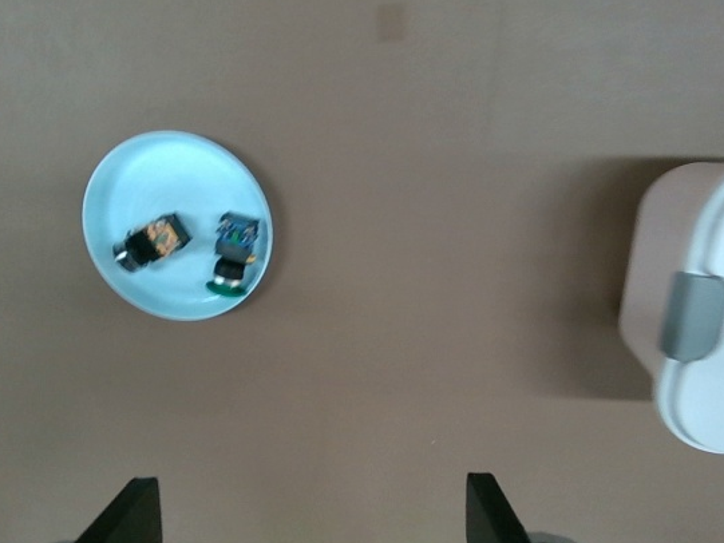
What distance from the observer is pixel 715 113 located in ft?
1.557

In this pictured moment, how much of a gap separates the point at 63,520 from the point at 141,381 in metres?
0.238

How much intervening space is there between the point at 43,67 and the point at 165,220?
0.578ft

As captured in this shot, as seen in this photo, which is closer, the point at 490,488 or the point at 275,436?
the point at 490,488

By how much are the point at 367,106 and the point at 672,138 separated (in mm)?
281

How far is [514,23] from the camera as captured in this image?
45.7 cm

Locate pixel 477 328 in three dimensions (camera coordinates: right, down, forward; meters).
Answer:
(0.120, 0.060, 0.542)

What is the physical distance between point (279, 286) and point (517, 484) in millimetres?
360

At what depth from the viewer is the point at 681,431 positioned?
1.318ft

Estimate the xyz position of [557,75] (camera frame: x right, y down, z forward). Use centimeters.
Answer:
(17.3, -17.4, 46.8)

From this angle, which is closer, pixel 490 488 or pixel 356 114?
pixel 490 488

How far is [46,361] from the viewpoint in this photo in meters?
0.563

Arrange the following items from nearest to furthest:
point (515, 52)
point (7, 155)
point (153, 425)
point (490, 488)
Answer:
1. point (490, 488)
2. point (515, 52)
3. point (7, 155)
4. point (153, 425)

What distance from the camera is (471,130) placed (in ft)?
1.587

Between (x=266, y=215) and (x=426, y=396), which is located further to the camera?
(x=426, y=396)

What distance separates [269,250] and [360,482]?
300 mm

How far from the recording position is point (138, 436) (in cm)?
59.0

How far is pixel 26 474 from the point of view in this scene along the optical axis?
0.608 meters

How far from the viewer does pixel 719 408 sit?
15.36 inches

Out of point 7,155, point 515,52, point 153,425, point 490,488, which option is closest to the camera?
point 490,488

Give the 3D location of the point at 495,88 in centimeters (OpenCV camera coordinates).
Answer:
(12.0, -16.4, 47.3)

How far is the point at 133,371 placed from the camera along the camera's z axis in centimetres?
56.5

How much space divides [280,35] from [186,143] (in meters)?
0.131
